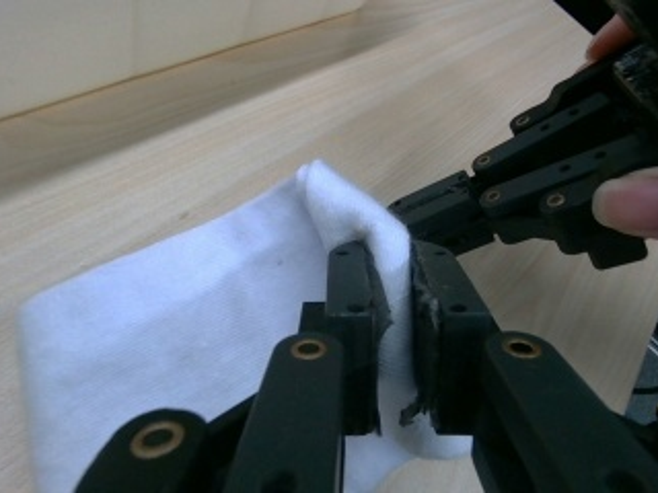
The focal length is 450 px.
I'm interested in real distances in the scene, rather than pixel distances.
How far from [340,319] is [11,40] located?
14.1 centimetres

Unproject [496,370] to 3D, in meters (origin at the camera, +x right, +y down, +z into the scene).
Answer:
(0.024, 0.018, 0.062)

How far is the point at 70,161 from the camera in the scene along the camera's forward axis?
0.553 ft

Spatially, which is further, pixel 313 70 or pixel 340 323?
pixel 313 70

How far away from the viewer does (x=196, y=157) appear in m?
0.19

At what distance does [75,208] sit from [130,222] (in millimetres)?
18

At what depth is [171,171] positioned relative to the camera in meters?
0.18

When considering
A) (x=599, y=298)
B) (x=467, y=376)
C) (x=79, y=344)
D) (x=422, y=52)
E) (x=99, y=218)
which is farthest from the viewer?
(x=422, y=52)

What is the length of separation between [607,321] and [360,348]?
0.20m

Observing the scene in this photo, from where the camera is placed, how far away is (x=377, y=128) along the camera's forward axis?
0.23 metres

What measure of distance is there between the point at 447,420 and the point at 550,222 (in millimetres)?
82

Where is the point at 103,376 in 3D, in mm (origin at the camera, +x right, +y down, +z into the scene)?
(-61, 35, 124)

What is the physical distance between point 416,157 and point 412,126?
0.073ft

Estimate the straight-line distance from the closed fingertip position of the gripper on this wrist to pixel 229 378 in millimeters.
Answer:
63

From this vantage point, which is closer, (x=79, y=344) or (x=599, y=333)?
(x=79, y=344)

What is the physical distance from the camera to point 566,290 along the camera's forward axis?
0.733ft

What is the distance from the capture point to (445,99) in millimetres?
268

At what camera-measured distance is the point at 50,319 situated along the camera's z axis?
13.9 cm

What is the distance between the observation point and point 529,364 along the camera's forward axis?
6.2 centimetres

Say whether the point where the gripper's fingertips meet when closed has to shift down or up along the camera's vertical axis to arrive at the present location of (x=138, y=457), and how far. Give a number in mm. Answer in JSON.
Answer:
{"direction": "down", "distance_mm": 17}

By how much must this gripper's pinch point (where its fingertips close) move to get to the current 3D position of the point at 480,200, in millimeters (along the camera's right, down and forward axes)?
(38, -24, 43)

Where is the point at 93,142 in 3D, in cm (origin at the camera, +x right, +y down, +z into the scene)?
(-9.0, -4.0, 17.5)

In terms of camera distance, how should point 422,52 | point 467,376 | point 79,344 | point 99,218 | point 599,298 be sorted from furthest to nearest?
point 422,52, point 599,298, point 99,218, point 79,344, point 467,376

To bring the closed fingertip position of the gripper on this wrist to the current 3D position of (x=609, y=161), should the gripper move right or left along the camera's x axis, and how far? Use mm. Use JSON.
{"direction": "right", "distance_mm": 65}

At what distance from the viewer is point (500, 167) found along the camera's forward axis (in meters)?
0.16

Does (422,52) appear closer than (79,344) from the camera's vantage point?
No

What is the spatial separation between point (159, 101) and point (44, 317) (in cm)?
10.2
